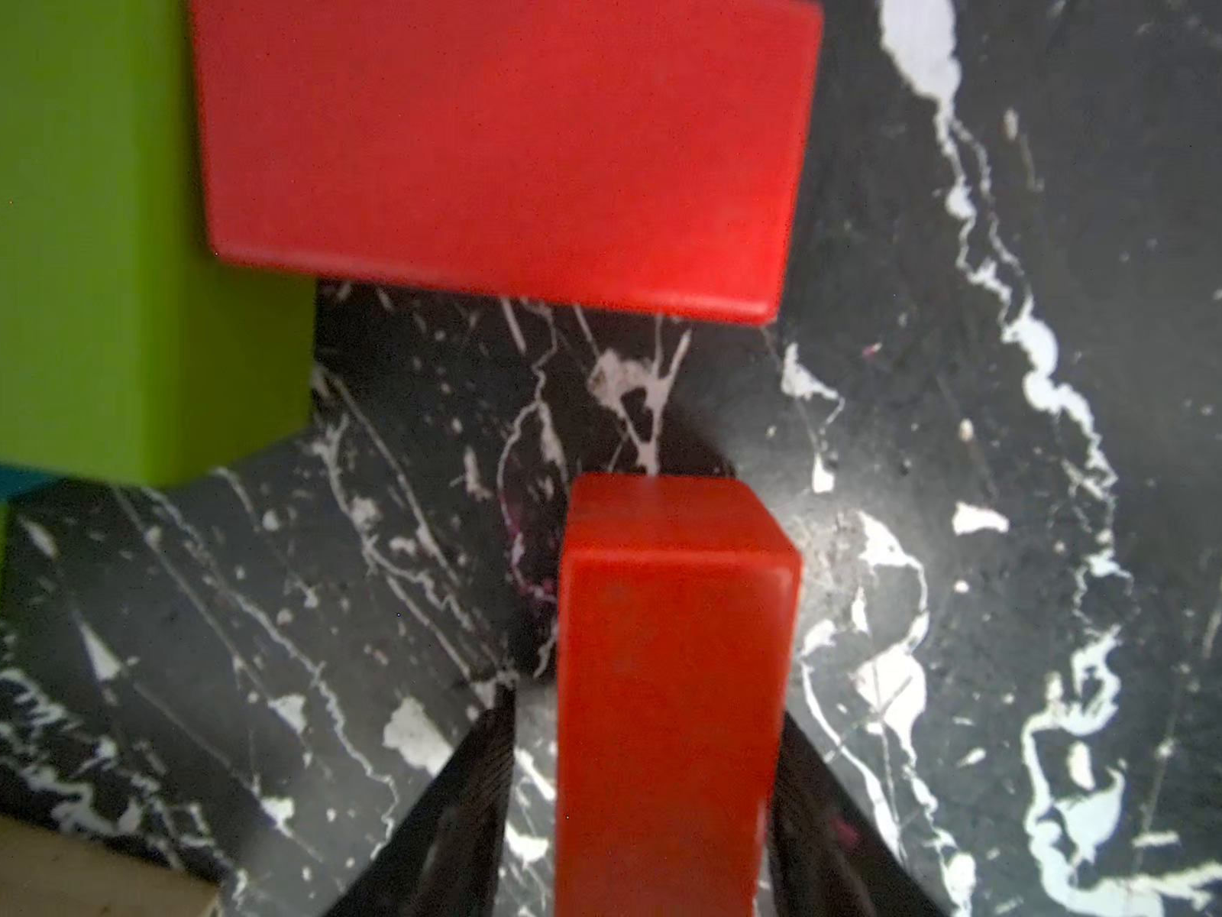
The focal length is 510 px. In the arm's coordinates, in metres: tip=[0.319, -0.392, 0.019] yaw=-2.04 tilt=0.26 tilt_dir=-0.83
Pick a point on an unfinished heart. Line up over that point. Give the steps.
Unfinished heart: at (80, 239)
Going straight down, the gripper lands at: (639, 727)
Gap right in the image ~ -0.054 m
Gap up in the image ~ 0.078 m
Image right, in the arm's axes = (cos(yaw), sin(yaw)) = (cos(-2.04), sin(-2.04)) = (-0.452, -0.892)
Image up, in the arm's axes = (-sin(yaw), cos(yaw)) = (0.892, -0.452)
Move = gap right * image right + gap up * image up = -0.054 * (-0.452, -0.892) + 0.078 * (0.892, -0.452) = (0.094, 0.013) m
New position = tip + move = (0.319, -0.392) + (0.094, 0.013) = (0.413, -0.379) m
Length of the move = sqrt(0.094**2 + 0.013**2) = 0.095 m
Lined up already (within 0.02 m)? 0.095 >= 0.02, so no
